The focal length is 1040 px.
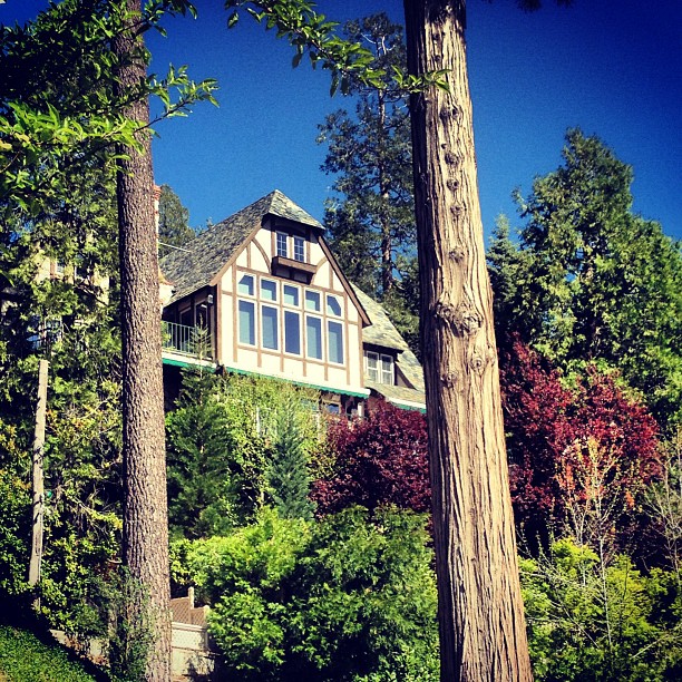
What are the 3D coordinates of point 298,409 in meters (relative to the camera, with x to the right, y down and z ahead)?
(-1.25, 1.99, 30.16)

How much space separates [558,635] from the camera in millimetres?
15430

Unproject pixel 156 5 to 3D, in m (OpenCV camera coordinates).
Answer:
(-2.43, -4.43, 13.71)

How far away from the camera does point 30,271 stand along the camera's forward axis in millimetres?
24062

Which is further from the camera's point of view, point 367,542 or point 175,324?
point 175,324

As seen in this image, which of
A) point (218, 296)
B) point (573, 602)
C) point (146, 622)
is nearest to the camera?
point (146, 622)

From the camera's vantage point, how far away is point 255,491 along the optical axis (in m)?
26.8

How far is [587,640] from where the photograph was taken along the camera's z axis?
1572 cm

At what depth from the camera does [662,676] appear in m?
14.0

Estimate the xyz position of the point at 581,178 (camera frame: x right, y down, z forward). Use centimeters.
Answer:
(818, -552, 3538)

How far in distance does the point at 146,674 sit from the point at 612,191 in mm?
26908

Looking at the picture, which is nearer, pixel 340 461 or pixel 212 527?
pixel 212 527

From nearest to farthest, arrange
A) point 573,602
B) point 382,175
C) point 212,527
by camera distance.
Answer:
point 573,602, point 212,527, point 382,175

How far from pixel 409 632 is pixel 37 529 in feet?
23.6

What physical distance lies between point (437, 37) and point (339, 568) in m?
10.6

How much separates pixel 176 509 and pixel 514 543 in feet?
57.4

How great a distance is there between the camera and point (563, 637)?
1539 cm

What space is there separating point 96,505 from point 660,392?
17.8 m

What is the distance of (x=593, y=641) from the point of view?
1517cm

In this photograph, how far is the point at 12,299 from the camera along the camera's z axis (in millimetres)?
24719

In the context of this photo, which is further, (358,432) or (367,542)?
(358,432)

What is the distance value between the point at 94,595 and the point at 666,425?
2226cm

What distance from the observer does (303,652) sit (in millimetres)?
15945
